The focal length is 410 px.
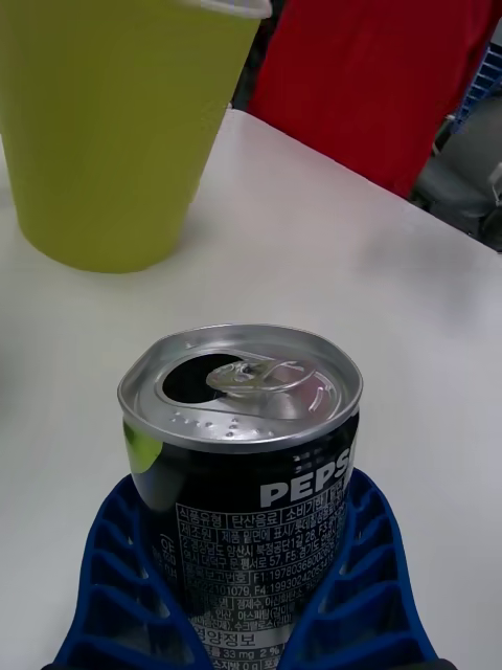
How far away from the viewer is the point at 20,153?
12.07 inches

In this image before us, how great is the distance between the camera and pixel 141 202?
1.090 feet

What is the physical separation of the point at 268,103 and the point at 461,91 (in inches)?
13.18

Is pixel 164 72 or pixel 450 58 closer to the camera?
pixel 164 72

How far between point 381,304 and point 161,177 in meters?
0.306

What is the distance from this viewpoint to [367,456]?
0.347m

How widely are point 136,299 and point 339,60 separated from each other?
1.952 ft

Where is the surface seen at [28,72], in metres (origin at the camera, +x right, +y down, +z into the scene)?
(-0.138, -0.165, 0.255)

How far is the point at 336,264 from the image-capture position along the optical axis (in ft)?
1.743

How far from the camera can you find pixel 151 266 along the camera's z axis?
40.7 centimetres

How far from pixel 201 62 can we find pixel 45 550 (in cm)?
30.7

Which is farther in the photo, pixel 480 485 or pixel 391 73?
pixel 391 73

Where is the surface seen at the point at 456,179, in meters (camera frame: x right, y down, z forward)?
(1.202, -0.915, 2.370)

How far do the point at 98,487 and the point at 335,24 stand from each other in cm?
76.8

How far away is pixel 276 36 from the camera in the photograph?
709 mm

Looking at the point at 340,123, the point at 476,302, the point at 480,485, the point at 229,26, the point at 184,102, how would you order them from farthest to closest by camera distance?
the point at 340,123
the point at 476,302
the point at 480,485
the point at 184,102
the point at 229,26

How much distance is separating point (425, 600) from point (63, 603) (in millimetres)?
235

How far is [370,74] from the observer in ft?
2.253

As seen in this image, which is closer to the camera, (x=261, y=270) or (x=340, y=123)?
(x=261, y=270)

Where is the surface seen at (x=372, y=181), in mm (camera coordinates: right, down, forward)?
(235, -297, 782)

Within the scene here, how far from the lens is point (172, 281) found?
1.341 feet

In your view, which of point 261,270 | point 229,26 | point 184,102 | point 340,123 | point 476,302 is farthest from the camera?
point 340,123

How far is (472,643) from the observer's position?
0.901ft
